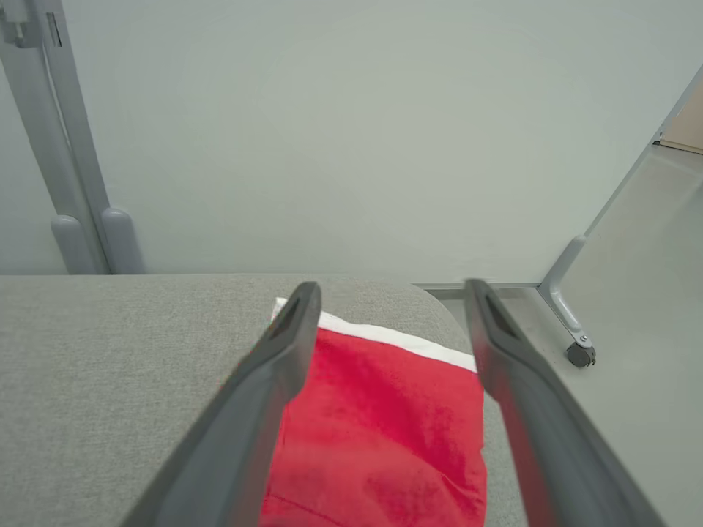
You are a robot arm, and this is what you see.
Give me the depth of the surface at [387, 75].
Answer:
About 0.497m
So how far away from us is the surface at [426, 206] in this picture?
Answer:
About 0.678m
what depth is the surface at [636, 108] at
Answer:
About 0.600m
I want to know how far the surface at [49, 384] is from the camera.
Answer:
About 0.206m
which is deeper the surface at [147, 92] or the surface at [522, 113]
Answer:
The surface at [522, 113]
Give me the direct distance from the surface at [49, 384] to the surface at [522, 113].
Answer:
About 0.663m
